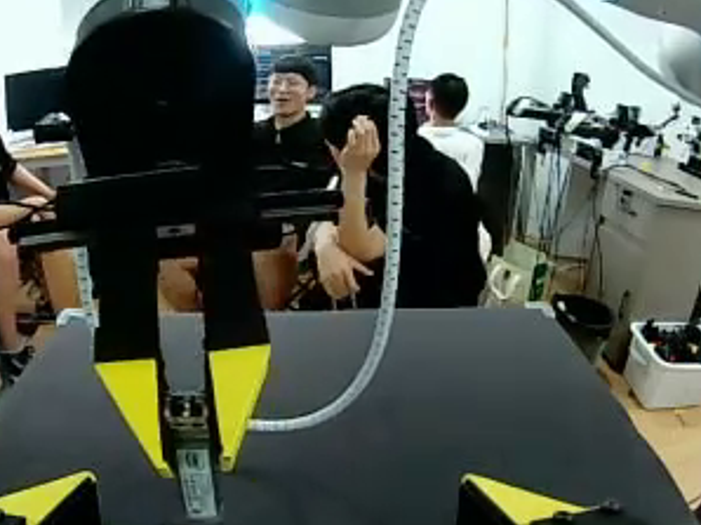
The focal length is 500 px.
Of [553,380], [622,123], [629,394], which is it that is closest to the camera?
[553,380]

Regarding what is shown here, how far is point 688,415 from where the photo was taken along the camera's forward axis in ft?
5.135

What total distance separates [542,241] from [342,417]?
2288 mm

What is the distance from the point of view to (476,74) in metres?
2.705

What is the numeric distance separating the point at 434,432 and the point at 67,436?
0.356 meters

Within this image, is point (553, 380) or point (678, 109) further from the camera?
point (678, 109)

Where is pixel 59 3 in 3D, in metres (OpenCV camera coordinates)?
(-1.697, -1.651, 2.358)

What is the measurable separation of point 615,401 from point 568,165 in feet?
6.911

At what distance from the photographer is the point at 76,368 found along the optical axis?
498 mm

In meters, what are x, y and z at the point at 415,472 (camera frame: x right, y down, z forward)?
(0.060, 0.179, 0.400)

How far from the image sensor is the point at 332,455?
0.415m

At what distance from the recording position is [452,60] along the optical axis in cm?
267.5

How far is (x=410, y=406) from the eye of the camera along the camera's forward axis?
482mm

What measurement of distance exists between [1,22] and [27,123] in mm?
775

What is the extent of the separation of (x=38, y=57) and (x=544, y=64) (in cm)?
310.6

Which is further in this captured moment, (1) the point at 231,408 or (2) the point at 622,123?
(2) the point at 622,123

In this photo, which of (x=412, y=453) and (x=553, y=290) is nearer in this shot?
(x=412, y=453)

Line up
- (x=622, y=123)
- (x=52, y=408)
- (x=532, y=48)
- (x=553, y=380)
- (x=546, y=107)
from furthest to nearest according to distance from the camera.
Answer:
1. (x=532, y=48)
2. (x=546, y=107)
3. (x=622, y=123)
4. (x=553, y=380)
5. (x=52, y=408)

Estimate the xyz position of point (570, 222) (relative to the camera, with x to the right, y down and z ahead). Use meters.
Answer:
(1.160, -0.222, 2.419)

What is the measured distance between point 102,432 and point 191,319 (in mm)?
227

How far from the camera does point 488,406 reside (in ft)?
1.595

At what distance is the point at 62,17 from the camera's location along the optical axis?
7.858ft

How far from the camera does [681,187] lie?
5.925 ft
